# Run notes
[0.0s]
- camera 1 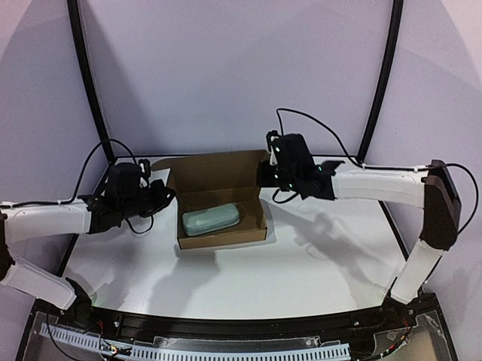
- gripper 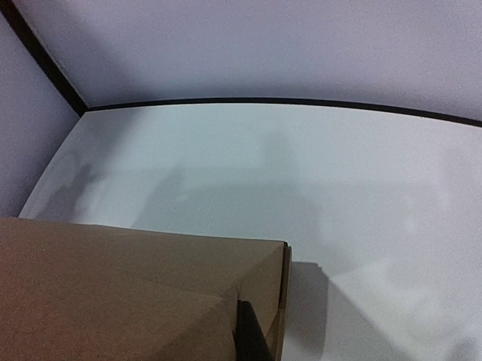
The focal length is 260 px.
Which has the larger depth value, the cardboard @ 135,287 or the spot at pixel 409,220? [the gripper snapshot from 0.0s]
the spot at pixel 409,220
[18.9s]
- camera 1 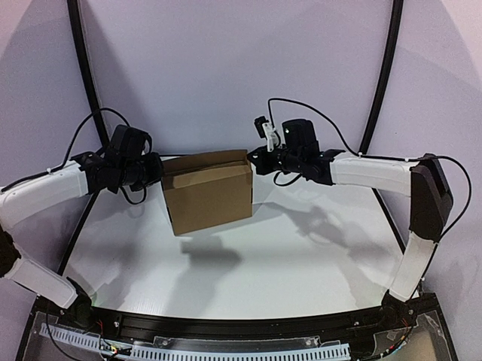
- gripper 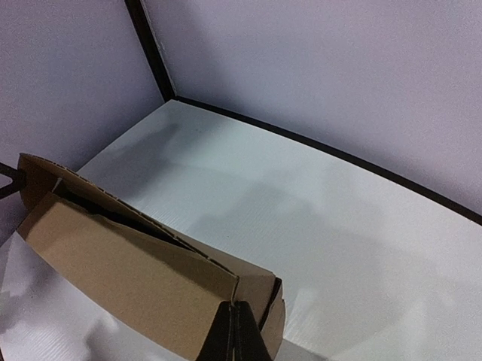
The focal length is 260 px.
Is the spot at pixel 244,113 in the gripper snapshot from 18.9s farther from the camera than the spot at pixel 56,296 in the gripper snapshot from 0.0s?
yes
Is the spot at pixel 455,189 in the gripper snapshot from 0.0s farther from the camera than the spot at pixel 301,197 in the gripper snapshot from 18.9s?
no
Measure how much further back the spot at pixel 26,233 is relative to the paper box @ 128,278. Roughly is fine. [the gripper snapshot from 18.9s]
~4 cm
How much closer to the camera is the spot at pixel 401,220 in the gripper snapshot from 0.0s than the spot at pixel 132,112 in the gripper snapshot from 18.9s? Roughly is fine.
44 cm
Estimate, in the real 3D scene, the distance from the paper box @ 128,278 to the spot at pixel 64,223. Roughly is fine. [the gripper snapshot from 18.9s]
~9 cm
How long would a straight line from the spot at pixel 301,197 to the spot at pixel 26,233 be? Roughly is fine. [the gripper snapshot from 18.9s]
~36 cm
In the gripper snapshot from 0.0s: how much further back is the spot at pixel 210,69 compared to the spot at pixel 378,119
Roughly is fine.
~10 cm
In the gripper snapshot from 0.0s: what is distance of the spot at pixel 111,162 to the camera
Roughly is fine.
~46 cm
